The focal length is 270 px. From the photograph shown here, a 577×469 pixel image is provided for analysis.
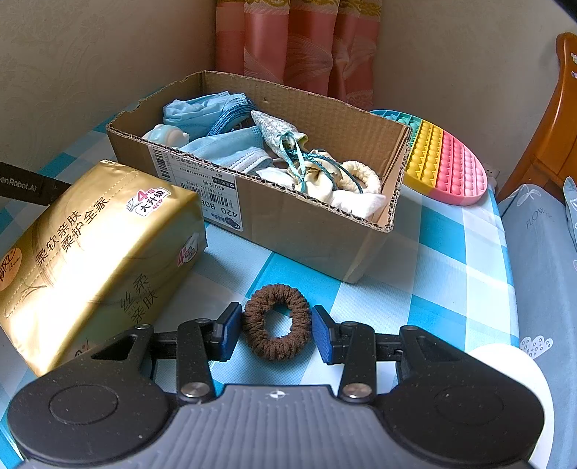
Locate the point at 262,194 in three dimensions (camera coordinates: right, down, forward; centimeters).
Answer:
(-1.5, -2.3, 15.8)

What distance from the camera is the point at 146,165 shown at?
0.186 meters

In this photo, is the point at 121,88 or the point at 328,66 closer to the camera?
the point at 121,88

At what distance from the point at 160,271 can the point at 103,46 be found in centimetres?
36.5

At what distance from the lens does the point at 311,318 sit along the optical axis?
0.471 feet

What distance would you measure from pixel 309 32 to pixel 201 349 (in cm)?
54.2

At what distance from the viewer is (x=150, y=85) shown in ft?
1.252

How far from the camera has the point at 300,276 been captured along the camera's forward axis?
19.0cm

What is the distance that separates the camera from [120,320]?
11.5 cm

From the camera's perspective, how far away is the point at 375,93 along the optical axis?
889mm

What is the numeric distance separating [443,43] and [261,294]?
3.292 feet

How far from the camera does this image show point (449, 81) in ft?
2.392

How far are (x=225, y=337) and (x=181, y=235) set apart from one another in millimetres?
75

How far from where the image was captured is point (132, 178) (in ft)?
0.486

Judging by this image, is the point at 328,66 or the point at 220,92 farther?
the point at 328,66

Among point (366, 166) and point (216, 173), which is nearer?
point (216, 173)

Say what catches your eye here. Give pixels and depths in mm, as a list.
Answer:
- cardboard box (323,230): 158 mm
- brown scrunchie (276,321): 159 mm

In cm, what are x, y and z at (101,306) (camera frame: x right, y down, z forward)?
(-8.5, 3.2, 10.0)
